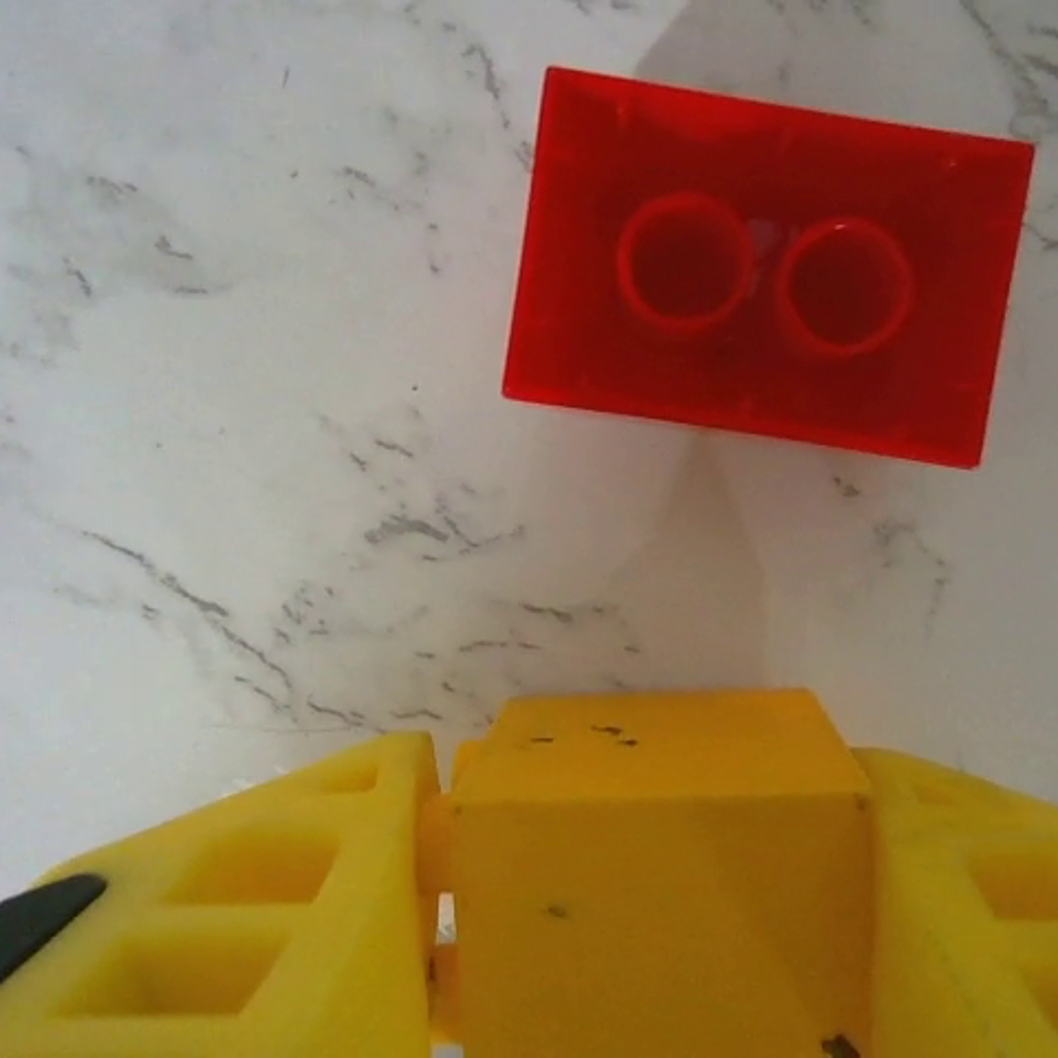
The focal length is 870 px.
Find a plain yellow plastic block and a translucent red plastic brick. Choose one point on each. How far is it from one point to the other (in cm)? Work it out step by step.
Plain yellow plastic block: pixel (653, 871), depth ≈ 8.0 cm
Translucent red plastic brick: pixel (772, 265), depth ≈ 8.5 cm
Offset across the image ≈ 5.9 cm
Depth offset = 8.5 - 8.0 = 0.5 cm
Total distance = sqrt(offset across the image^2 + depth offset^2) = sqrt(5.9^2 + 0.5^2) = 5.9 cm
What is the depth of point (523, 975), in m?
0.08
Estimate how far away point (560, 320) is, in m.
0.08
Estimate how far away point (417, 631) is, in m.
0.11
